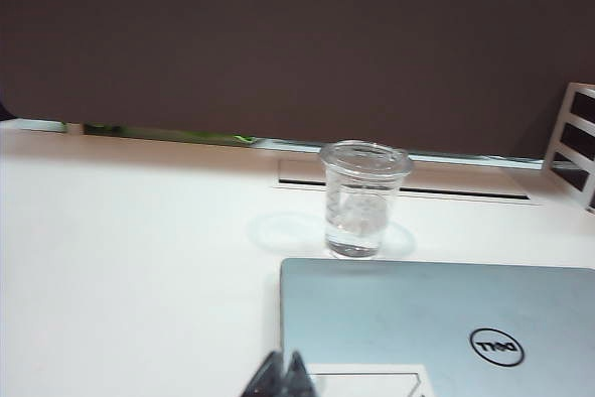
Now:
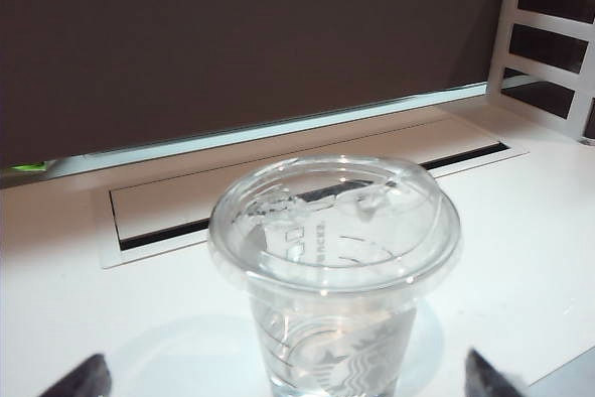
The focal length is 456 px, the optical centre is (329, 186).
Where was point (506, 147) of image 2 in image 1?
[527, 198]
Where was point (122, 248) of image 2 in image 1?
[279, 182]
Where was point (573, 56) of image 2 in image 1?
[593, 150]
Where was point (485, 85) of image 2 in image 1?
[542, 162]
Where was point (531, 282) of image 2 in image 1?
[480, 251]
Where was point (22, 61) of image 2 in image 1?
[261, 85]
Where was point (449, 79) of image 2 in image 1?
[512, 150]
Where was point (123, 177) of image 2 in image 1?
[287, 156]
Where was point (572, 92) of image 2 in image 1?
[588, 174]
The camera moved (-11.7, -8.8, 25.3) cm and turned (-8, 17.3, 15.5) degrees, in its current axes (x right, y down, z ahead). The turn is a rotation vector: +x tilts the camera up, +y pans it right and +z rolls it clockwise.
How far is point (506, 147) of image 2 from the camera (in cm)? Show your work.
In image 1: (527, 198)
Lens distortion: small
Without the rotation = (527, 198) rotated by (8, -17.3, -15.5) degrees = (369, 104)
Disparity in x = 369 − 506 = -137 px
Pixels from centre = 369 − 329 = 40 px
Depth = (focal length × move right − pixels from centre × move ahead) ÷ disparity = (456 × (-11.7) − 40 × 25.3) ÷ (-137) = (-5335.2 − 1012) ÷ (-137) = -6347.2 ÷ (-137) = 46.3 cm
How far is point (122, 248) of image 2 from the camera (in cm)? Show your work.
In image 1: (279, 182)
Lens distortion: small
Without the rotation = (279, 182) rotated by (8, -17.3, -15.5) degrees = (122, 150)
Disparity in y = 150 − 248 = -98 px
Pixels from centre = 150 − 186 = -36 px
Depth = (focal length × move down − pixels from centre × move ahead) ÷ disparity = (456 × (-8.8) − (-36) × 25.3) ÷ (-98) = (-4012.8 − (-910.8)) ÷ (-98) = -3102 ÷ (-98) = 31.7 cm
